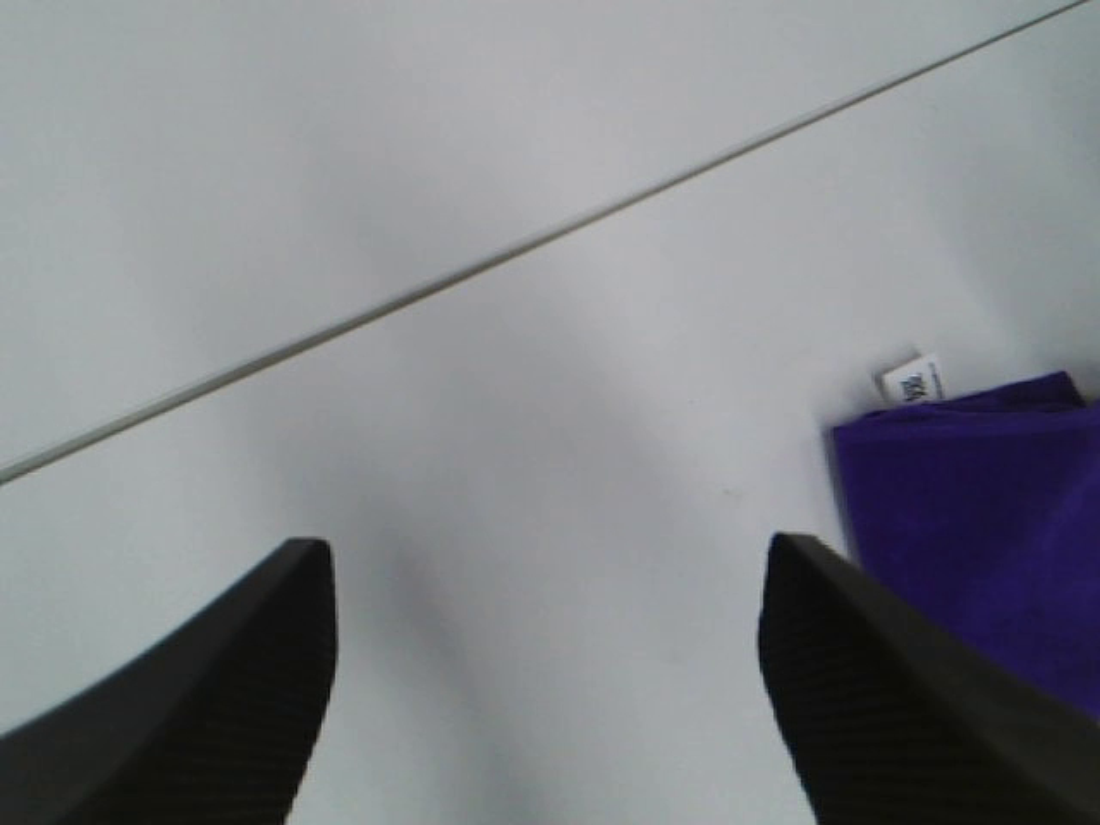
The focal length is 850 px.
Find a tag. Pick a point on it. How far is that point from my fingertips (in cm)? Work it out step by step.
Where the fingertips would meet: at (546, 597), depth: about 12.1 cm
Tag: at (910, 380), depth: about 36.3 cm
Ahead = object depth - fingertip depth = 36.3 - 12.1 = 24.2 cm
Right of the fingertips: about 15.4 cm
Down from the fingertips: about -2.9 cm
Total distance = sqrt(ahead^2 + right^2 + down^2) = sqrt(24.2^2 + 15.4^2 + (-2.9)^2) = 28.8 cm
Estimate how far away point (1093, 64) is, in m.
0.421
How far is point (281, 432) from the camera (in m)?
0.341
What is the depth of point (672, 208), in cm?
38.2
